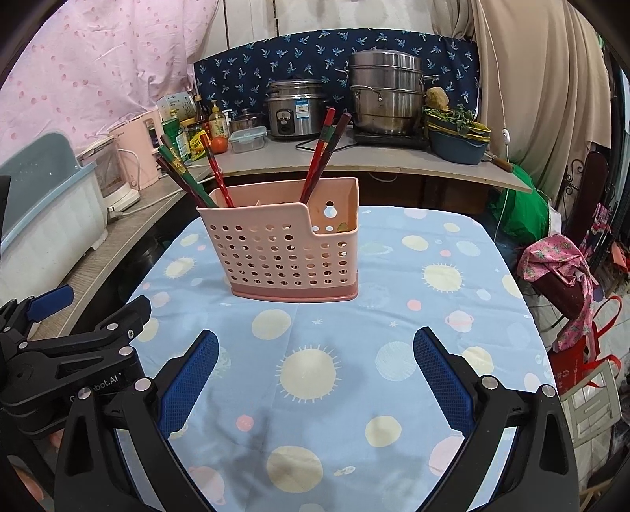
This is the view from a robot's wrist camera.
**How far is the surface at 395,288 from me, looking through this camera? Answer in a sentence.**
From the lens, the surface at 395,288 is about 32.7 centimetres away.

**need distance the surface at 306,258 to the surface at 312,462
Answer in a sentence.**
Taking depth into account, the surface at 306,258 and the surface at 312,462 are 22.1 centimetres apart.

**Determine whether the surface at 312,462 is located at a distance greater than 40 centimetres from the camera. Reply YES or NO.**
NO

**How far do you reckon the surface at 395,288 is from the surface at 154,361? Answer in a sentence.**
Measured point to point, the surface at 395,288 and the surface at 154,361 are 35.3 centimetres apart.

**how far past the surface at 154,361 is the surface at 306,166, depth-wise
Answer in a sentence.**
With the surface at 154,361 set to zero depth, the surface at 306,166 sits at 38.6 centimetres.

